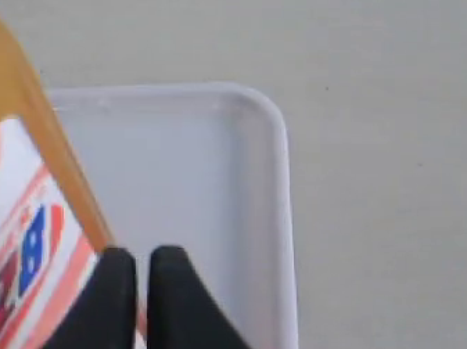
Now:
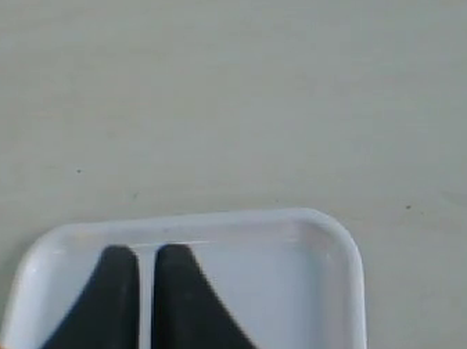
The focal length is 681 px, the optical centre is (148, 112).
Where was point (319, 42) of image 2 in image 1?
out of view
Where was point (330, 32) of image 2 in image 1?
out of view
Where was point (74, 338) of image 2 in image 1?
on the gripper
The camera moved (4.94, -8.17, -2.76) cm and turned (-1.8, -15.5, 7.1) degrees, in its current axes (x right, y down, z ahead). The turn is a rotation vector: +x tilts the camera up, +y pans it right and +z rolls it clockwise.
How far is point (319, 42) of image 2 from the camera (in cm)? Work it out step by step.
Same point in image 1: out of view, so can't triangulate
Depth ≈ 41.5 cm
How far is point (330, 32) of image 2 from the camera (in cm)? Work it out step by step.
Same point in image 1: out of view, so can't triangulate
Depth ≈ 41.5 cm
